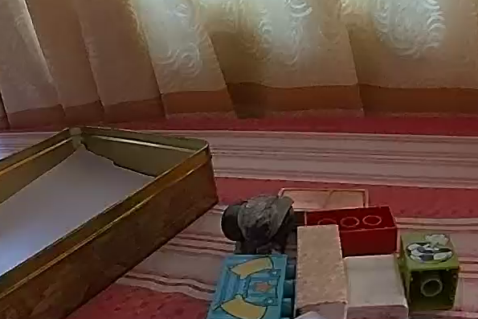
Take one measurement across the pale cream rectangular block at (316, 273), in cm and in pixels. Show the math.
Physical span ~ 2.6 cm
Edges: (297, 273), (346, 275)
Span in pixels = sqrt((346 - 297)**2 + (275 - 273)**2) = 49 px
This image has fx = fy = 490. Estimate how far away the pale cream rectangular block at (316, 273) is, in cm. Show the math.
Depth = focal length * physical span / span in pixels = 490 * 2.6 / 49 = 26.0 cm
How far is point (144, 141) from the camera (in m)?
0.48
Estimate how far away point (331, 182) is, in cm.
42.6
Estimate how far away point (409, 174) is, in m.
0.41
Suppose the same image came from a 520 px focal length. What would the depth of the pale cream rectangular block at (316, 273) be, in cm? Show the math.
Depth = focal length * physical span / span in pixels = 520 * 2.6 / 49 = 27.6 cm
